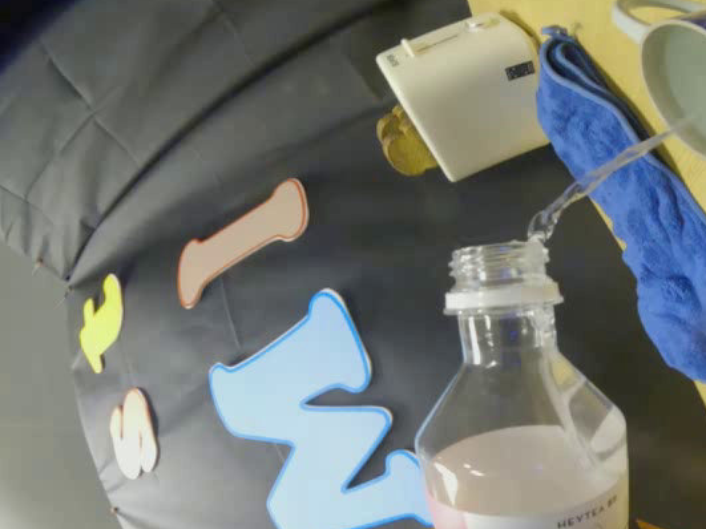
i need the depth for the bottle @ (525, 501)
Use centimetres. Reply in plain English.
The range from the camera to the bottle @ (525, 501) is 7.4cm.

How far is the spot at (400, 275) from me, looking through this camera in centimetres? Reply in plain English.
The spot at (400, 275) has a depth from the camera of 60.0cm.

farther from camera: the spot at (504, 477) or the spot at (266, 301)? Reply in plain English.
In terms of distance to the camera, between the spot at (504, 477) and the spot at (266, 301) the larger belongs to the spot at (266, 301).

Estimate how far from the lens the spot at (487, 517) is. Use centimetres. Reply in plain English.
Measured from the camera, the spot at (487, 517) is 7.6cm away.

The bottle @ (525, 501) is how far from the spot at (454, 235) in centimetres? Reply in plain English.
The actual distance between the spot at (454, 235) and the bottle @ (525, 501) is close to 52.5cm.

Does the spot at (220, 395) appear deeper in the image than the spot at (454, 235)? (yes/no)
yes

